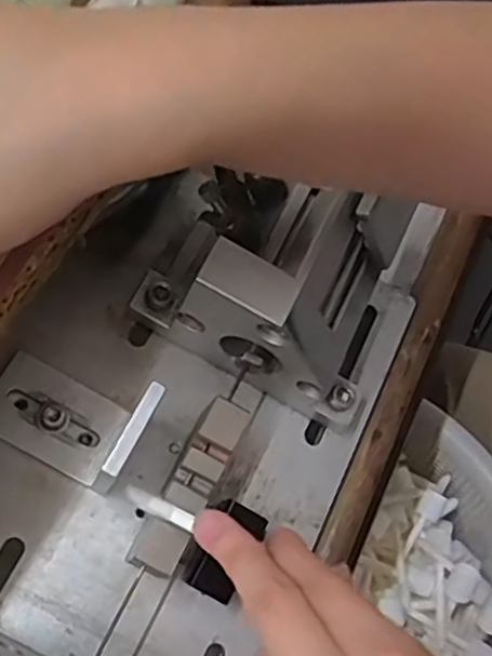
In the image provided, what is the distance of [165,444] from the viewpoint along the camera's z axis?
0.967ft

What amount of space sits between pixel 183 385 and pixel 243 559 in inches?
3.69

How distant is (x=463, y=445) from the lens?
19.94 inches

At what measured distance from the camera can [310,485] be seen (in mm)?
305

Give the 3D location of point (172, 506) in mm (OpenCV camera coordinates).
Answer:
(-28, 67, 254)

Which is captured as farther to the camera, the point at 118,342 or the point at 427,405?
the point at 427,405

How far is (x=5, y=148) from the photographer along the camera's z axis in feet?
0.52

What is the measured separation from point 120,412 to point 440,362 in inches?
14.91

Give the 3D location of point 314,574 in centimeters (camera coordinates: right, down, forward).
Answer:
(2.1, 8.0, 22.0)

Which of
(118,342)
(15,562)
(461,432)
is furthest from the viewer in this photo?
(461,432)

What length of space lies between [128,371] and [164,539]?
3.15 inches

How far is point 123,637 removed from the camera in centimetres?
26.4

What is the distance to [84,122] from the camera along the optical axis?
0.16 m

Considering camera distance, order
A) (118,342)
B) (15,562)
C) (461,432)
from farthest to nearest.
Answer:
(461,432) > (118,342) > (15,562)

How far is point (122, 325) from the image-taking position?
12.11 inches

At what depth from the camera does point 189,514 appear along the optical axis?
0.837 ft

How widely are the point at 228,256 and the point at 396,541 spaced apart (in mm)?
340

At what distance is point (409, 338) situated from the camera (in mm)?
347

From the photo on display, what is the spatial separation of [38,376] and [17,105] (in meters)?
0.15

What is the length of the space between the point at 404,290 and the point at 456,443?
0.18 m

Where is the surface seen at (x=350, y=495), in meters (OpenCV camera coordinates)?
(0.047, 0.077, 0.311)

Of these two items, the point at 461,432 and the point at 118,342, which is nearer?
the point at 118,342
